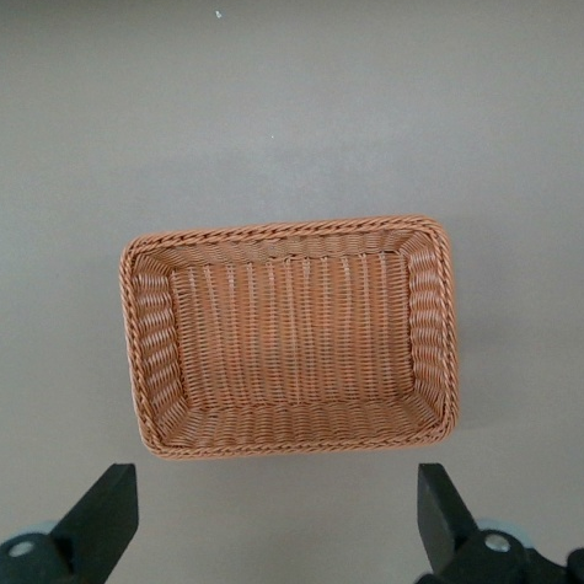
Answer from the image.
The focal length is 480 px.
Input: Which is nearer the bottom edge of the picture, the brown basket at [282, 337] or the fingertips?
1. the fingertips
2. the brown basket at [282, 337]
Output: 1
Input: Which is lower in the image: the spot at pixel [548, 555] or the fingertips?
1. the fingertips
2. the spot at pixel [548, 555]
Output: 2
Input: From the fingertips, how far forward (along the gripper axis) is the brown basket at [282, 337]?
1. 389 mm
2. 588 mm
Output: 1
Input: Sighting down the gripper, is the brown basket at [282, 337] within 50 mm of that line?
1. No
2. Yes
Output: 2
